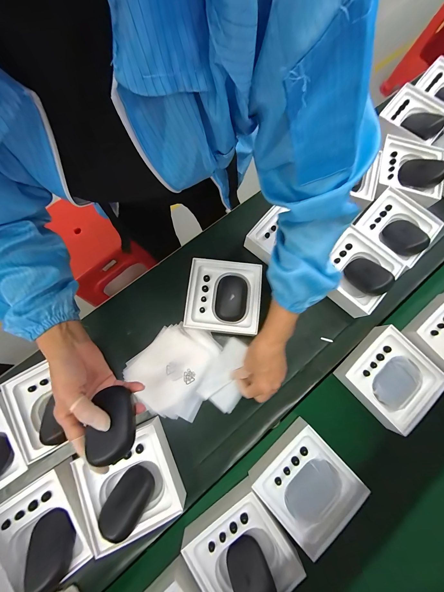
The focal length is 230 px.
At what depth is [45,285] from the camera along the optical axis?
1.042ft

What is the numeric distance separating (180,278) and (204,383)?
0.292m

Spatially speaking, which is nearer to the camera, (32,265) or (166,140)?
(166,140)

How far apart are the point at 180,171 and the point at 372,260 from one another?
407 millimetres

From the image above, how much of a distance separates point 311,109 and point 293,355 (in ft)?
1.267

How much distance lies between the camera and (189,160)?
238 mm

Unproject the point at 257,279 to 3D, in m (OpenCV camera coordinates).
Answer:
(0.068, -0.032, 0.448)

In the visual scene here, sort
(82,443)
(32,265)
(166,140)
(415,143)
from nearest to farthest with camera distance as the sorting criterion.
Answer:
(166,140)
(82,443)
(32,265)
(415,143)

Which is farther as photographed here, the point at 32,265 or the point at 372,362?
the point at 372,362

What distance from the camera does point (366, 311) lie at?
43.3 cm

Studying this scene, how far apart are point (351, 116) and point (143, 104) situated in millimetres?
169

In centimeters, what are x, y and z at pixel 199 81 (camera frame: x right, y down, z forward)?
(-1.5, -14.4, 15.6)

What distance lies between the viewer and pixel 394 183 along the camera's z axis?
0.520 metres

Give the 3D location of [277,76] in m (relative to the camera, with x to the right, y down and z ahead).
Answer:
(0.035, -0.141, 0.149)

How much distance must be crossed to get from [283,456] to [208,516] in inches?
6.21

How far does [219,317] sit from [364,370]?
0.282 metres

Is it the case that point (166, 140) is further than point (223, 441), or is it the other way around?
point (223, 441)

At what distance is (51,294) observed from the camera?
323 millimetres

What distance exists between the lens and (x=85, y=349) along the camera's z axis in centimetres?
31.7

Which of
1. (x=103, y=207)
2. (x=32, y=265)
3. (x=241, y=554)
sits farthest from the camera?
(x=103, y=207)

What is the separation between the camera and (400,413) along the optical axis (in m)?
0.408

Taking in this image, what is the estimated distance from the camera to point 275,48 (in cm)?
13.8

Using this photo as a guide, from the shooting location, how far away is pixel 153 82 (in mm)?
140
